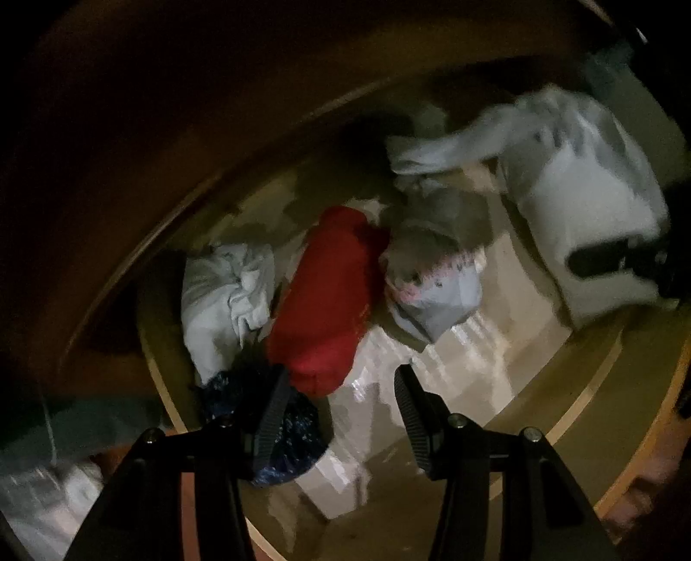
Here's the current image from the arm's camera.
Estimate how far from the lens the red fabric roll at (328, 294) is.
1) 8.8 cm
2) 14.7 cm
2)
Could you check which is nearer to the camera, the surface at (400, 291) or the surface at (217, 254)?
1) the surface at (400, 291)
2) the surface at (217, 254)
1)
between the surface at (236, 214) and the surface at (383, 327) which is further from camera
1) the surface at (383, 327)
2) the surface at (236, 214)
2)
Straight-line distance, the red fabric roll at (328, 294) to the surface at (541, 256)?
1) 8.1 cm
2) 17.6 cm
2)
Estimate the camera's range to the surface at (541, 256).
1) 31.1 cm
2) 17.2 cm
2)
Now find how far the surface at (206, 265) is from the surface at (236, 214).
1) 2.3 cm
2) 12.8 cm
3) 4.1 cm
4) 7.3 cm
4)
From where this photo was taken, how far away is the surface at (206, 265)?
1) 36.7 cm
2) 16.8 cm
2)
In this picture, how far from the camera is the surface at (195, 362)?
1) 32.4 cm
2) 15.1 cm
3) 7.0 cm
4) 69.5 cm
2)
